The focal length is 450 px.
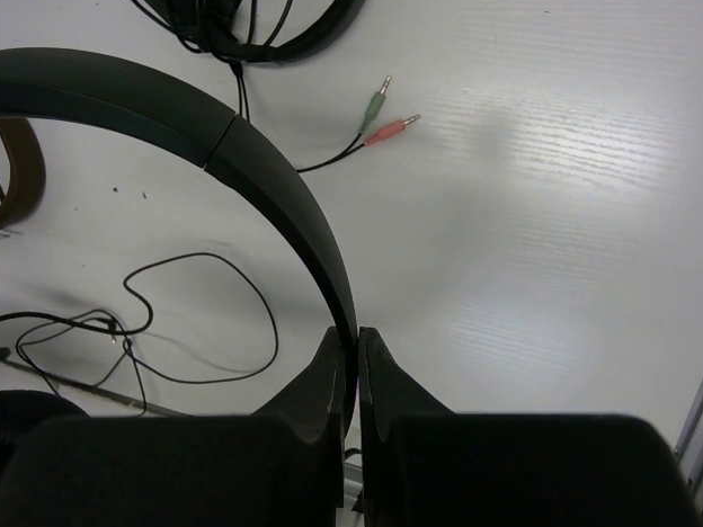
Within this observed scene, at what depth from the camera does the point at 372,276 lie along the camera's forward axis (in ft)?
1.26

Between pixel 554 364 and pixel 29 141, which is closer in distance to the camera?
pixel 554 364

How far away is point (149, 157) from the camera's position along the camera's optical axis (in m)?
0.42

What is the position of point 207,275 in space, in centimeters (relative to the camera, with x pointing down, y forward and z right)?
(1.2, 43.3, -13.9)

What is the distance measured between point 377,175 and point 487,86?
104 millimetres

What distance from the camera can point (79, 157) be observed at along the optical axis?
0.44 meters

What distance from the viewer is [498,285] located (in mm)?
353

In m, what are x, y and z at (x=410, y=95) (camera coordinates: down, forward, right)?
(-0.128, 0.336, 0.045)

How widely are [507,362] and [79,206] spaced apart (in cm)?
44.3

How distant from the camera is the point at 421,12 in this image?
1.046 ft

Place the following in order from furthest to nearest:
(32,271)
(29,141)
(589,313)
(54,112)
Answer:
(32,271)
(29,141)
(589,313)
(54,112)

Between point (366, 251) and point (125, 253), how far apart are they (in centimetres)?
25.5

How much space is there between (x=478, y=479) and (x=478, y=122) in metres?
0.33

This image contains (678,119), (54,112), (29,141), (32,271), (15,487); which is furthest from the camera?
(32,271)

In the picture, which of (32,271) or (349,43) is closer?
(349,43)

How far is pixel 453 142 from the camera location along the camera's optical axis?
0.34 metres

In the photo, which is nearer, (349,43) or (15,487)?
(15,487)

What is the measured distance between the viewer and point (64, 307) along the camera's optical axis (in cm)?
50.1

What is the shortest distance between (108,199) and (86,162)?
0.136 ft

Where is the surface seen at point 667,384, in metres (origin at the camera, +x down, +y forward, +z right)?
(0.094, 0.335, 0.246)

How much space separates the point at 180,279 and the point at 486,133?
31.5 centimetres

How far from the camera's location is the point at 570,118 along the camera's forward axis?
30.9cm

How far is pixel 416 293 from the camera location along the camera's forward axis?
0.38 m
